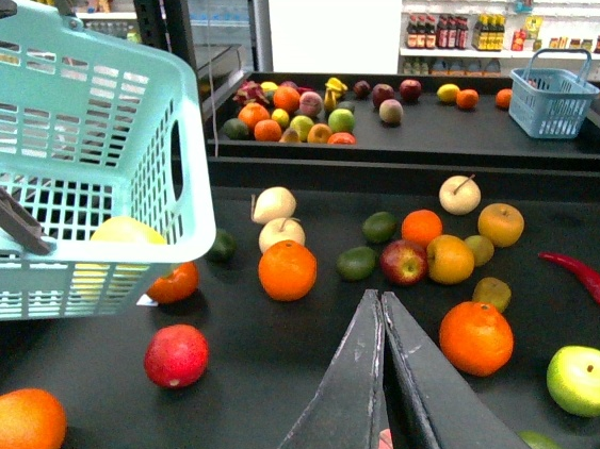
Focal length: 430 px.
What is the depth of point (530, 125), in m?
1.518
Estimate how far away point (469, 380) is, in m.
0.594
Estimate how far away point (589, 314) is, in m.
0.701
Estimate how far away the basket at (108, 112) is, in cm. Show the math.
Real size: about 30.7 cm
Opposite edges: (107, 35), (107, 314)
Apparent size = 314 - 35 = 279 px
Depth = focal length * real size / apparent size = 430 * 30.7 / 279 = 47.3 cm
